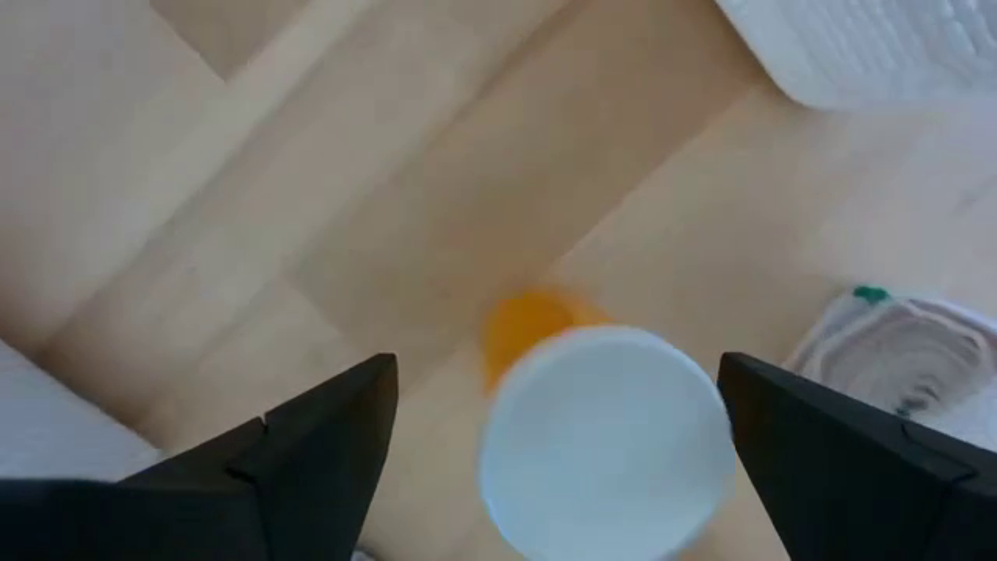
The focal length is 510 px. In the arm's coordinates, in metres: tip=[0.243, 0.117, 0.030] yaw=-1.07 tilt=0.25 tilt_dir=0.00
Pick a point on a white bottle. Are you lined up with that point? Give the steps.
White bottle: pixel (605, 444)
Spot straight below the gripper: (549, 373)
Error right in the picture ≈ 0.002 m
Error up in the picture ≈ -0.002 m
Picture right, in the arm's axes = (cos(yaw), sin(yaw)) = (cos(-1.07), sin(-1.07)) = (0.480, -0.877)
Picture up, in the arm's axes = (-sin(yaw), cos(yaw)) = (0.877, 0.480)
Move = error right × picture right + error up × picture up = 0.002 × (0.480, -0.877) + (-0.002) × (0.877, 0.480) = (-0.001, -0.003) m
Target = tip + move = (0.243, 0.117) + (-0.001, -0.003) = (0.242, 0.114) m
Length of the move = √((-0.001)² + (-0.003)²) = 0.003 m
Lined up (within 0.02 m)? 0.003 < 0.02, so yes
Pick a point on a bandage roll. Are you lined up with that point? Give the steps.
Bandage roll: pixel (913, 351)
Spot straight below the gripper: (549, 373)
Error right in the picture ≈ 0.112 m
Error up in the picture ≈ -0.004 m
Picture right, in the arm's axes = (cos(yaw), sin(yaw)) = (cos(-1.07), sin(-1.07)) = (0.480, -0.877)
Picture up, in the arm's axes = (-sin(yaw), cos(yaw)) = (0.877, 0.480)
Move = error right × picture right + error up × picture up = 0.112 × (0.480, -0.877) + (-0.004) × (0.877, 0.480) = (0.050, -0.100) m
Target = tip + move = (0.243, 0.117) + (0.050, -0.100) = (0.293, 0.017) m
Length of the move = √(0.050² + (-0.100)²) = 0.112 m
Lined up (within 0.02 m)? 0.112 ≥ 0.02, so no
